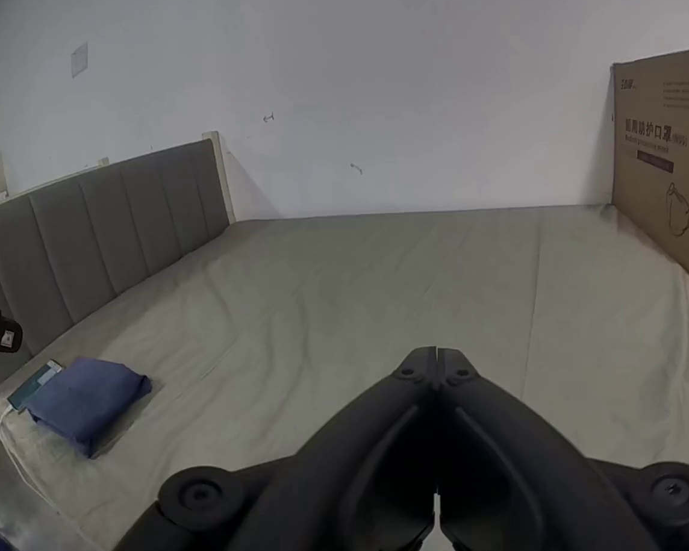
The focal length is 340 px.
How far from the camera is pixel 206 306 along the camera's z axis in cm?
78.0

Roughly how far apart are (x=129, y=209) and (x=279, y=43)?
2.533 ft

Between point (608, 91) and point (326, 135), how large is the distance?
39.70 inches

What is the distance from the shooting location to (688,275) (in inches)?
18.64

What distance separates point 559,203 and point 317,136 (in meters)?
0.903

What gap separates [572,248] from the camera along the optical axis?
708 millimetres

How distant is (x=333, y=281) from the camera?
794 mm

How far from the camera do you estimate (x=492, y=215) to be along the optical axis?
3.258ft

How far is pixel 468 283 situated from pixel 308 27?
1.021 metres

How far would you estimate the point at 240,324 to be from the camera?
695 mm

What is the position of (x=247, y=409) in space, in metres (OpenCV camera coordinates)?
(-0.148, 0.197, 0.484)

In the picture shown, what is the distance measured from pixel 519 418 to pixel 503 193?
3.755ft

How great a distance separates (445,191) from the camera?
111.7cm

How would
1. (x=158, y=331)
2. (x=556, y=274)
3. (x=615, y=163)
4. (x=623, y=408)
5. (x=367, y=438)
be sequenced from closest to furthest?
(x=367, y=438)
(x=623, y=408)
(x=556, y=274)
(x=158, y=331)
(x=615, y=163)

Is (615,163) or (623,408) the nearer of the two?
(623,408)

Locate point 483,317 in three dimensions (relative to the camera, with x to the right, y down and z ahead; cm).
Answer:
(24.0, 7.9, 56.8)

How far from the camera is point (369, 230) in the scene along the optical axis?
1060mm

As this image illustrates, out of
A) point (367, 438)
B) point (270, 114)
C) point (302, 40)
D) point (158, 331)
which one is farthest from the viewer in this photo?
point (270, 114)

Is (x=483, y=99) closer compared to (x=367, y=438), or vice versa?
(x=367, y=438)

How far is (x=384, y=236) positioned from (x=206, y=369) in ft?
2.036

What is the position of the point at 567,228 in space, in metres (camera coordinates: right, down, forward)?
(0.616, -0.114, 0.808)

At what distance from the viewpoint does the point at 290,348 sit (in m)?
0.599

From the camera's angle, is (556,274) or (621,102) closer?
(556,274)
